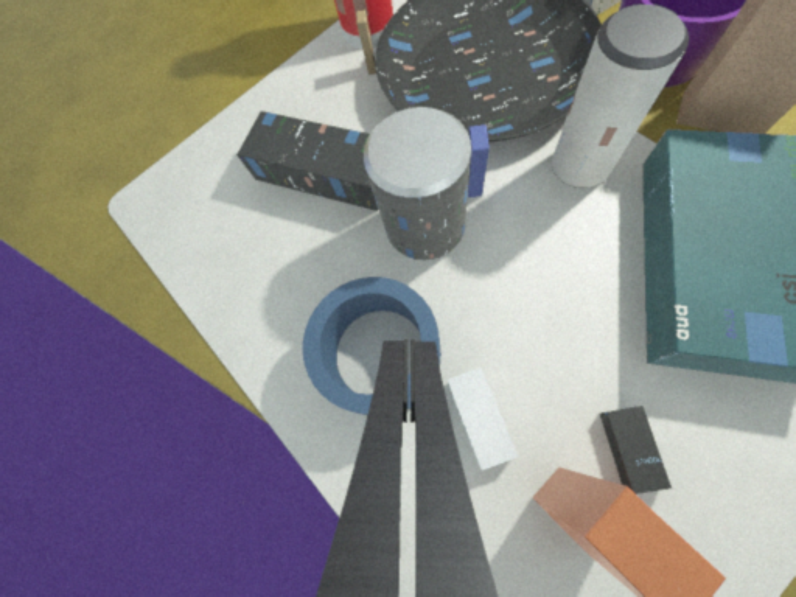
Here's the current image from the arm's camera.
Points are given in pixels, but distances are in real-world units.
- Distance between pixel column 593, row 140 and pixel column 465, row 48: 21 cm
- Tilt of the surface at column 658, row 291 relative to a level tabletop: 90°
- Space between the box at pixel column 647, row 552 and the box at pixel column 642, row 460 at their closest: 2 cm
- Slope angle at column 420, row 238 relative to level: 90°
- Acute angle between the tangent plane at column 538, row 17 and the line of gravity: 58°
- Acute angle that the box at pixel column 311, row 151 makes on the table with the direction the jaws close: 19°
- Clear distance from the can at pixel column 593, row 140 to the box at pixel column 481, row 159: 7 cm
